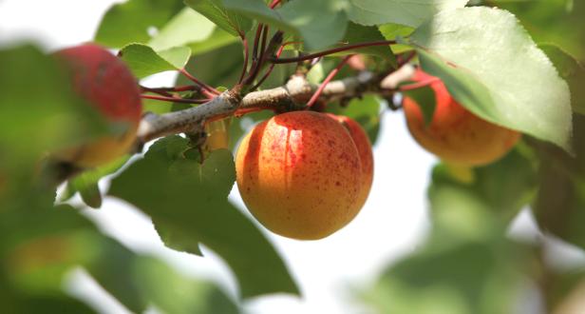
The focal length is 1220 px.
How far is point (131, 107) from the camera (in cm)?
33.9
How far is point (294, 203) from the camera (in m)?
0.421
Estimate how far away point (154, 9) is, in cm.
56.4
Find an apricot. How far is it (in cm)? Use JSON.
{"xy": [300, 175], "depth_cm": 42.1}
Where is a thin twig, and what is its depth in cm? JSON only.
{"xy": [176, 99], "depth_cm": 42.2}
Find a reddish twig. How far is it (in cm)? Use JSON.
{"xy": [331, 51], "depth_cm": 42.7}
